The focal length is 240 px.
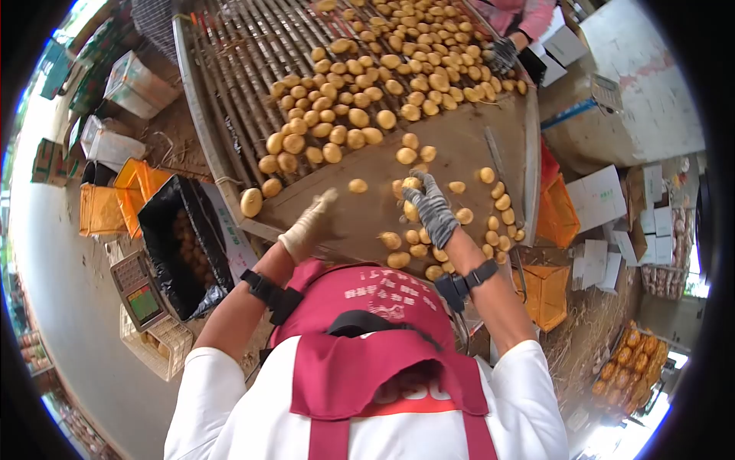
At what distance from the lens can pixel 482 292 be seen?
0.325 metres

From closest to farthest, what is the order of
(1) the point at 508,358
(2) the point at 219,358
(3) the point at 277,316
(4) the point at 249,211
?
(2) the point at 219,358 < (1) the point at 508,358 < (3) the point at 277,316 < (4) the point at 249,211

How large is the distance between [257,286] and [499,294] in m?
0.370

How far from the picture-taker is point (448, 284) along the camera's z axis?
350 millimetres

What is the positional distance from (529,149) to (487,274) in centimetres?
51.3

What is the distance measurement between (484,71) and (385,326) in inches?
28.72

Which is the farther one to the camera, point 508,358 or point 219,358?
point 508,358

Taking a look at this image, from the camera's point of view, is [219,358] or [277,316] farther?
[277,316]

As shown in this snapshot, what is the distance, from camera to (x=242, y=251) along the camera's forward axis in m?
0.751

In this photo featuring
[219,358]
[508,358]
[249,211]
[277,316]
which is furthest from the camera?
[249,211]

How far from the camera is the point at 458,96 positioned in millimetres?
512

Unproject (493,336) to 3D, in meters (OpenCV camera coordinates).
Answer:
(0.223, 0.178, 0.306)

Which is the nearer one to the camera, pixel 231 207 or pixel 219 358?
pixel 219 358

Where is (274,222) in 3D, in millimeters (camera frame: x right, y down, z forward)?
(-181, -12, 493)

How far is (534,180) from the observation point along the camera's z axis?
539mm

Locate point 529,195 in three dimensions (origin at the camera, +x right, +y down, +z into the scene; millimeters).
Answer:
(513, -96, 558)

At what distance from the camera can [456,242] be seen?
1.158 feet

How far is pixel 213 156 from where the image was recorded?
42.4 centimetres

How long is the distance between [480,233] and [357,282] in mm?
404

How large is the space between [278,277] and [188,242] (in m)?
0.588

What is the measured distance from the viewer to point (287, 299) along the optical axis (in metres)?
0.352

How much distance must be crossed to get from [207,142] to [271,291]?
1.192 ft

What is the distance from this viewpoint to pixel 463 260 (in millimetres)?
347
